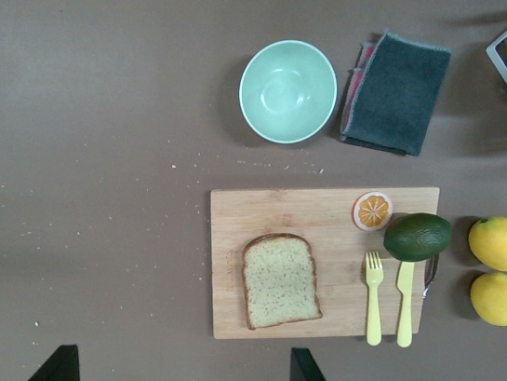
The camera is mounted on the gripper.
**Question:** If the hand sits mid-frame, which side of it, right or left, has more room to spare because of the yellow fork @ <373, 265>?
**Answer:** Left.

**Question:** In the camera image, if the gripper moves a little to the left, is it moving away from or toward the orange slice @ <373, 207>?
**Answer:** Away from.

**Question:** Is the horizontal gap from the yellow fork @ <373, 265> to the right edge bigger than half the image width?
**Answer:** No.

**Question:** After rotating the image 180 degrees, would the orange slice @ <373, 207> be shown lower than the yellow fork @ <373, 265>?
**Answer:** Yes.

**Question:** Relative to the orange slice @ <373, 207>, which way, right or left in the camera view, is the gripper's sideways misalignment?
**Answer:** Left.

